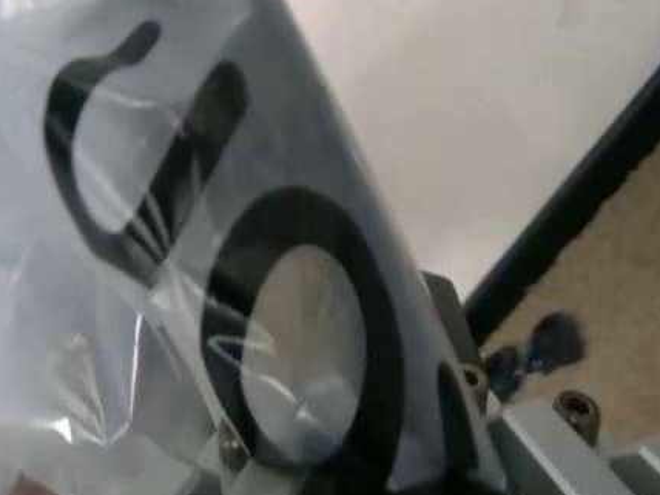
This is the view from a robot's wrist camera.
- From the camera's point of view, is the surface at (651, 188) more than 0.2 meters away?
- yes
- Estimate the distance between the camera and the surface at (346, 59). Answer in metres.
- 0.414 meters
- Which is at less depth: the surface at (443, 28) or the surface at (643, 205)?
- the surface at (443, 28)
- Where along the depth axis is the surface at (506, 373), counting from the camera? Answer in metres.
- 0.517 meters
- Depth to the surface at (594, 221), please. Answer in metres.
- 0.514 meters
- Guess how far the surface at (466, 262) is from the lens. Answer in metres.
- 0.516 meters
- Estimate the true distance between the surface at (643, 205) and the surface at (651, 188). Answer in metres.
- 0.015 meters
